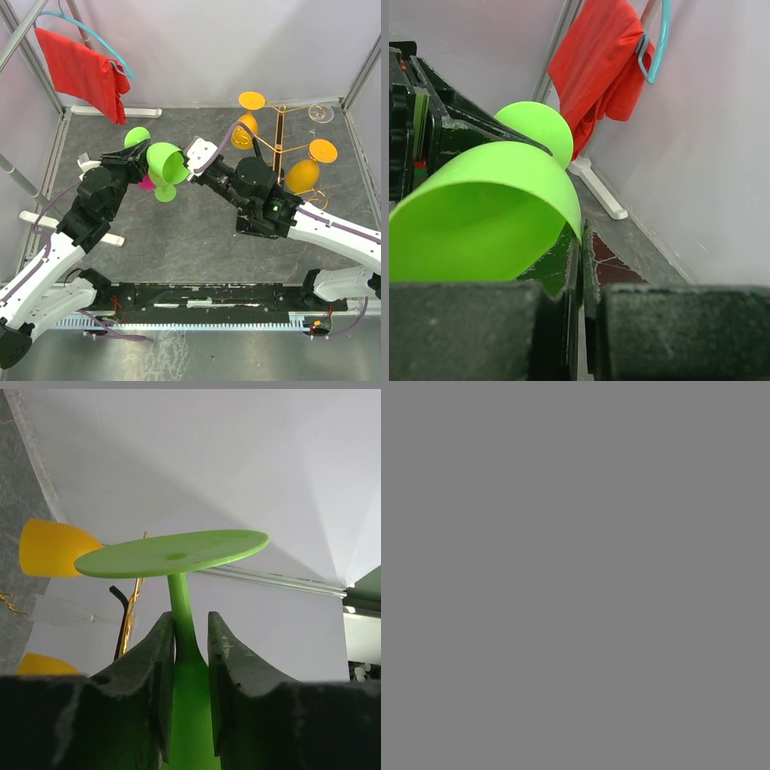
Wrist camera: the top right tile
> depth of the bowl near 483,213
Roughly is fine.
Around 180 millimetres
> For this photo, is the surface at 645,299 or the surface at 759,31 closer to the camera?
The surface at 645,299
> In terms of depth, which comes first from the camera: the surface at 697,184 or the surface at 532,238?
The surface at 532,238
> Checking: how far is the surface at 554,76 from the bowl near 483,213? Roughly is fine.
Around 572 millimetres
